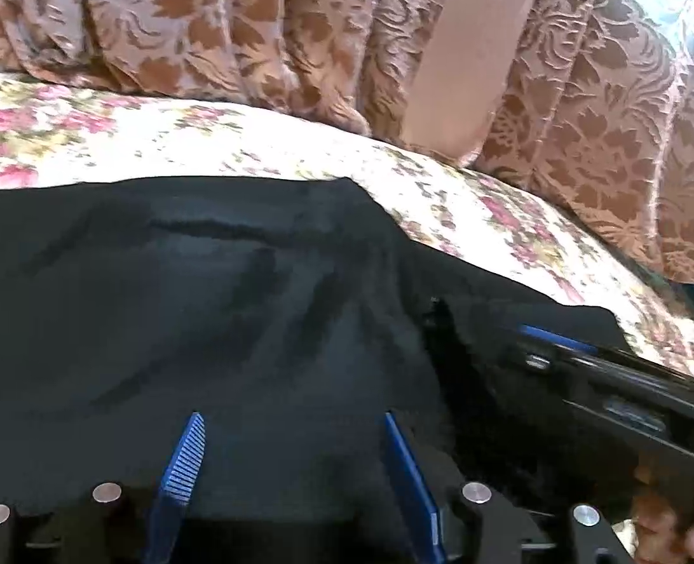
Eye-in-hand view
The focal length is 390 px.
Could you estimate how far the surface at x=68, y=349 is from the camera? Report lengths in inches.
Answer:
5.7 in
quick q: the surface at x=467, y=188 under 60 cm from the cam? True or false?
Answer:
True
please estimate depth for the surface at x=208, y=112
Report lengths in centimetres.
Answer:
39.6 cm
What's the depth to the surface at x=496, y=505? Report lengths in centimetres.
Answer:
7.1 cm
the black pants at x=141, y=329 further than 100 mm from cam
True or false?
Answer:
True
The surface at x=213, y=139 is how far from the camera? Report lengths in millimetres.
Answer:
347 mm
